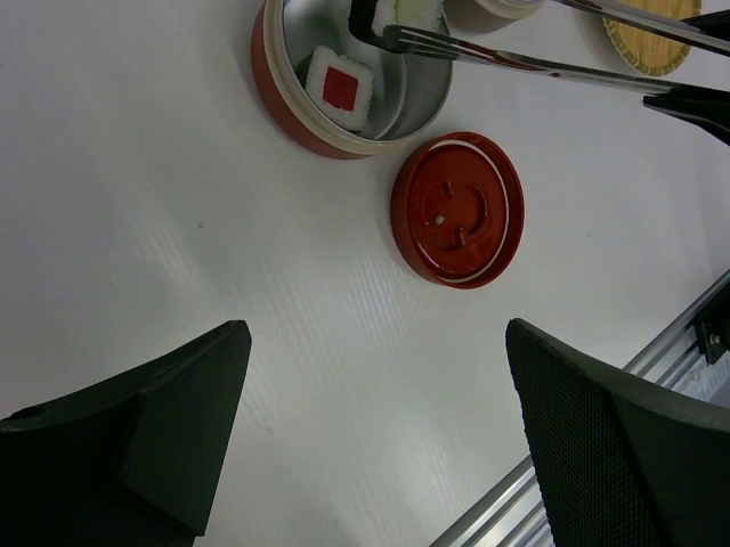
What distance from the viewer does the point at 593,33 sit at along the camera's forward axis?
0.414 metres

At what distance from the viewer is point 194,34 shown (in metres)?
0.248

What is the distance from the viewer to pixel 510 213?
0.364 metres

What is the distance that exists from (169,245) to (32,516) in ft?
0.670

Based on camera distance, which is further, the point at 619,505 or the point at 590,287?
the point at 590,287

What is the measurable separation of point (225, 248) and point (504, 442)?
0.293 m

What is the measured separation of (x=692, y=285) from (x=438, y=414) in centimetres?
39.9

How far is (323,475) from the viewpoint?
306 millimetres

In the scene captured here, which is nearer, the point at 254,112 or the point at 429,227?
the point at 254,112

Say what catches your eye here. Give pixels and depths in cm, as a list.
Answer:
- bowl [285,114]: 25.1 cm

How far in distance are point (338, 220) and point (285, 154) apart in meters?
0.054

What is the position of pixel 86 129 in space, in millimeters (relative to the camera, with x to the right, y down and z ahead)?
(-146, -74, 226)

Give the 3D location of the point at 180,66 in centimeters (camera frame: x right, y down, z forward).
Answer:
(-10.6, -11.5, 24.6)

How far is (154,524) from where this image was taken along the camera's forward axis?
8.9cm

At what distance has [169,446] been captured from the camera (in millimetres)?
95

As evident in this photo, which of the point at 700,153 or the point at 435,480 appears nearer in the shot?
the point at 435,480

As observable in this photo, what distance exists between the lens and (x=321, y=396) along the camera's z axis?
301mm

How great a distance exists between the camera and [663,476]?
0.067 m
